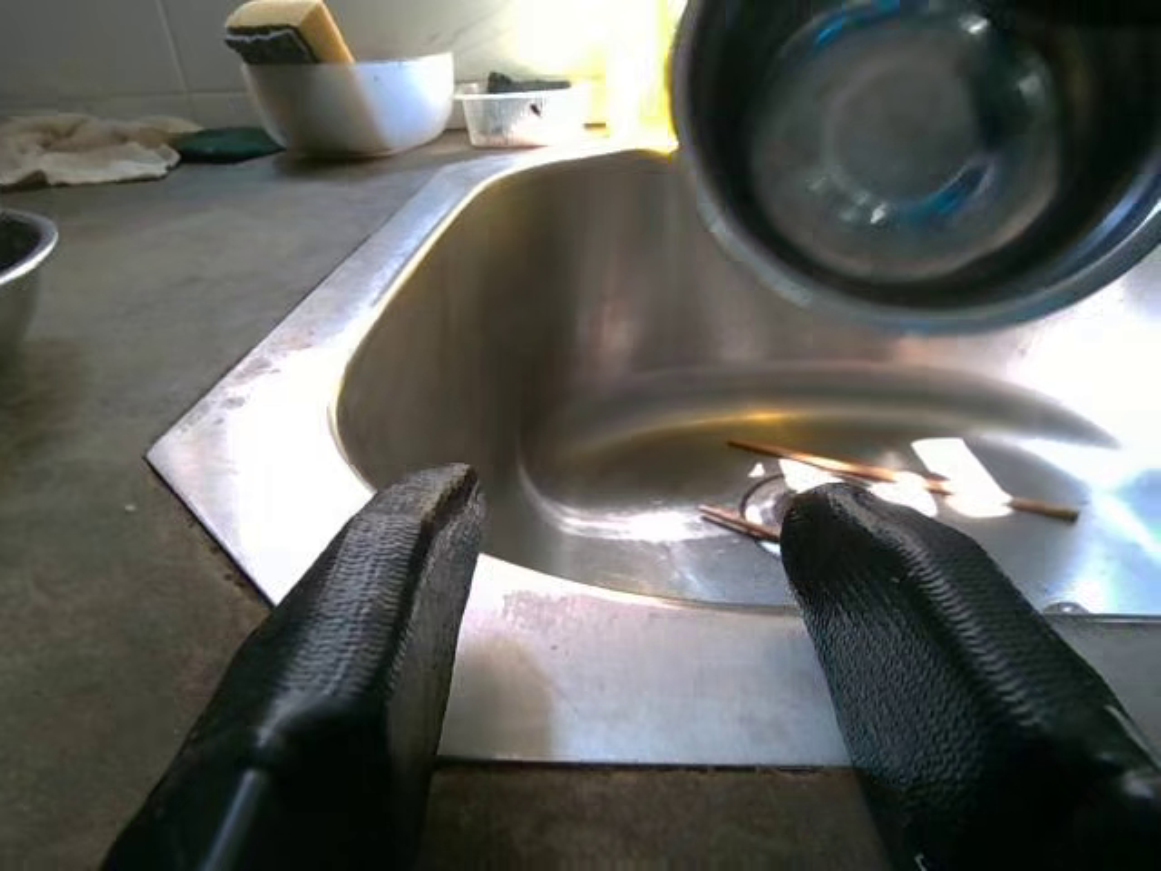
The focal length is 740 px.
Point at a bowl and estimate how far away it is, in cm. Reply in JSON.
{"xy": [372, 107], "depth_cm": 43.5}
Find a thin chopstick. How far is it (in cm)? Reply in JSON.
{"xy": [873, 472], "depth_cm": 49.2}
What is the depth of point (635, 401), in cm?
52.8
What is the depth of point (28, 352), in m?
0.209
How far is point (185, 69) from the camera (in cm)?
53.5
